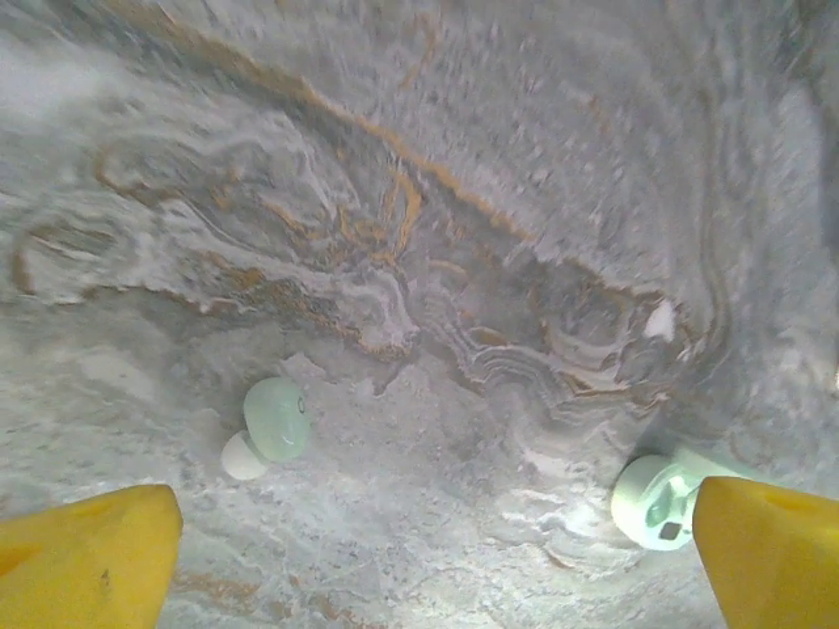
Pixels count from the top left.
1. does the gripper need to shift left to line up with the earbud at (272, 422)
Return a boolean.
True
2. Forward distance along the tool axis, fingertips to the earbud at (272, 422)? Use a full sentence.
The forward distance from the fingertips along the approach axis to the earbud at (272, 422) is 1.8 in.
